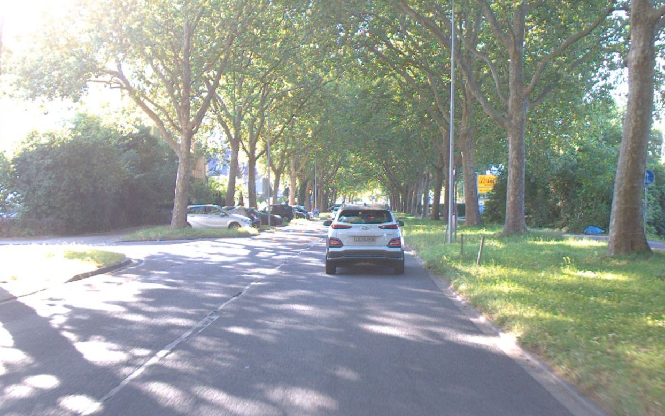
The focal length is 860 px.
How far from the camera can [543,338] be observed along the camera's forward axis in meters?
9.00

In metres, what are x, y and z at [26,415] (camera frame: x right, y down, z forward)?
(-2.22, 1.44, 6.34)

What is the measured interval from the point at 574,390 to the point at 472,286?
7.33 meters

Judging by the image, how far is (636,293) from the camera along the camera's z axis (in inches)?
495

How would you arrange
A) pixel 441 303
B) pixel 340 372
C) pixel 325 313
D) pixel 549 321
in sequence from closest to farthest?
pixel 340 372 < pixel 549 321 < pixel 325 313 < pixel 441 303

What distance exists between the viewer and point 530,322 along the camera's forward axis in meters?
10.1

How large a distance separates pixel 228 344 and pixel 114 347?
1.23m

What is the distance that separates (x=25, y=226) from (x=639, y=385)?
122 feet

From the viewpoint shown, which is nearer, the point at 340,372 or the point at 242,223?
the point at 340,372

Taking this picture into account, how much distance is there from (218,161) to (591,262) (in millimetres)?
51899

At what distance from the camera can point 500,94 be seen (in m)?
35.4

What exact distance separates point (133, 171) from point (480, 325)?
45.2 meters

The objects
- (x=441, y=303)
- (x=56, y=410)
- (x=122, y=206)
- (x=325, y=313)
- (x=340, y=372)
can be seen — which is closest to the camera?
(x=56, y=410)

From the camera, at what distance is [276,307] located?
12739mm

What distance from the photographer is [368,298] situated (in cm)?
1413

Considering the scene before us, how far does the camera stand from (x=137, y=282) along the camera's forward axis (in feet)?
57.2

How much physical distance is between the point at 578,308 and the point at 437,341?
2546mm

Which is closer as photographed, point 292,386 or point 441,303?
point 292,386

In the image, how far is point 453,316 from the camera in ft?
38.8

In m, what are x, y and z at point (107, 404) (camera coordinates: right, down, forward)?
(-1.70, 1.42, 6.60)

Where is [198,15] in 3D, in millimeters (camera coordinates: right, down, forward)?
(-6517, -8920, 42145)

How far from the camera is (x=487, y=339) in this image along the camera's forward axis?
10.0 m

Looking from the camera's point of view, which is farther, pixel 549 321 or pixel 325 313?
pixel 325 313
